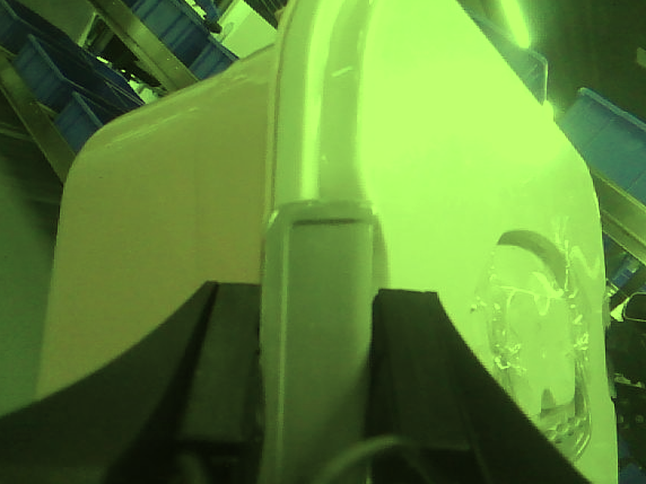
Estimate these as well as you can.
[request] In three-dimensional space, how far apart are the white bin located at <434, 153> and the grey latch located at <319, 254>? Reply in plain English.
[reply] About 0.064 m.
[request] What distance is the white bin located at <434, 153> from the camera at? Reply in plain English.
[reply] About 0.153 m.
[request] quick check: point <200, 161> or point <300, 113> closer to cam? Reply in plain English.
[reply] Point <300, 113>.
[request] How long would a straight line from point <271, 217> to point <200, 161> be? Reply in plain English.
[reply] About 0.071 m.
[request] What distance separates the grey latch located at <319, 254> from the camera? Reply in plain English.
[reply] 0.103 m, roughly.
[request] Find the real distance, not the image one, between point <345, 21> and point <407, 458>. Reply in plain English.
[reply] Around 0.087 m, point to point.
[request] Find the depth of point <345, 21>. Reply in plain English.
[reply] The camera is 0.118 m from point <345, 21>.
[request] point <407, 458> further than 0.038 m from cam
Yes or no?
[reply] yes
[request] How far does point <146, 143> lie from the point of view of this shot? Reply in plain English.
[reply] 0.201 m or so.
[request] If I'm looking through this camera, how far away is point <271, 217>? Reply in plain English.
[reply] Looks like 0.109 m.
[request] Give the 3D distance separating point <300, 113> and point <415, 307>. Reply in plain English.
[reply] Approximately 0.043 m.
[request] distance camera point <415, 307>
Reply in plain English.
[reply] Close to 0.104 m.
